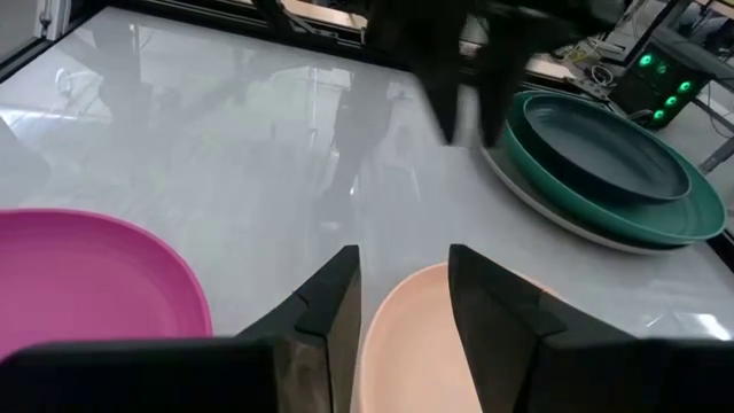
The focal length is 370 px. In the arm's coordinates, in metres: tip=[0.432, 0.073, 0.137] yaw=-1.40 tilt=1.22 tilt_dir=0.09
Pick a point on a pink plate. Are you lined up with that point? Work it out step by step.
Pink plate: pixel (98, 285)
Spot straight below the gripper: below the image
Offset right in the image ≈ -0.145 m
Offset up in the image ≈ 0.064 m
Image right, in the arm's axes = (cos(yaw), sin(yaw)) = (cos(-1.40), sin(-1.40)) = (0.170, -0.985)
Image up, in the arm's axes = (-sin(yaw), cos(yaw)) = (0.985, 0.170)
Move = offset right × image right + offset up × image up = -0.145 × (0.170, -0.985) + 0.064 × (0.985, 0.170) = (0.038, 0.154) m
Target = tip + move = (0.432, 0.073) + (0.038, 0.154) = (0.470, 0.227) m
Distance to move = √(0.038² + 0.154²) = 0.159 m
Lined up (within 0.02 m)? 0.159 ≥ 0.02, so no
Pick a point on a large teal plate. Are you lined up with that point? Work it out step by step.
Large teal plate: pixel (679, 223)
Spot straight below the gripper: below the image
Offset right in the image ≈ 0.336 m
Offset up in the image ≈ 0.199 m
Image right, in the arm's axes = (cos(yaw), sin(yaw)) = (cos(-1.40), sin(-1.40)) = (0.170, -0.985)
Image up, in the arm's axes = (-sin(yaw), cos(yaw)) = (0.985, 0.170)
Move = offset right × image right + offset up × image up = 0.336 × (0.170, -0.985) + 0.199 × (0.985, 0.170) = (0.253, -0.297) m
Target = tip + move = (0.432, 0.073) + (0.253, -0.297) = (0.685, -0.224) m
Distance to move = √(0.253² + (-0.297)²) = 0.390 m
Lined up (within 0.02 m)? 0.390 ≥ 0.02, so no
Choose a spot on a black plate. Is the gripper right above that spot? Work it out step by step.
Black plate: pixel (594, 149)
Spot straight below the gripper: below the image
Offset right in the image ≈ 0.288 m
Offset up in the image ≈ 0.304 m
Image right, in the arm's axes = (cos(yaw), sin(yaw)) = (cos(-1.40), sin(-1.40)) = (0.170, -0.985)
Image up, in the arm's axes = (-sin(yaw), cos(yaw)) = (0.985, 0.170)
Move = offset right × image right + offset up × image up = 0.288 × (0.170, -0.985) + 0.304 × (0.985, 0.170) = (0.348, -0.232) m
Target = tip + move = (0.432, 0.073) + (0.348, -0.232) = (0.780, -0.159) m
Distance to move = √(0.348² + (-0.232)²) = 0.418 m
Lined up (within 0.02 m)? 0.418 ≥ 0.02, so no
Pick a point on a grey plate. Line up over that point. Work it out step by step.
Grey plate: pixel (502, 166)
Spot straight below the gripper: below the image
Offset right in the image ≈ 0.158 m
Offset up in the image ≈ 0.246 m
Image right, in the arm's axes = (cos(yaw), sin(yaw)) = (cos(-1.40), sin(-1.40)) = (0.170, -0.985)
Image up, in the arm's axes = (-sin(yaw), cos(yaw)) = (0.985, 0.170)
Move = offset right × image right + offset up × image up = 0.158 × (0.170, -0.985) + 0.246 × (0.985, 0.170) = (0.269, -0.114) m
Target = tip + move = (0.432, 0.073) + (0.269, -0.114) = (0.701, -0.041) m
Distance to move = √(0.269² + (-0.114)²) = 0.292 m
Lined up to begin with (within 0.02 m)? 0.292 ≥ 0.02, so no
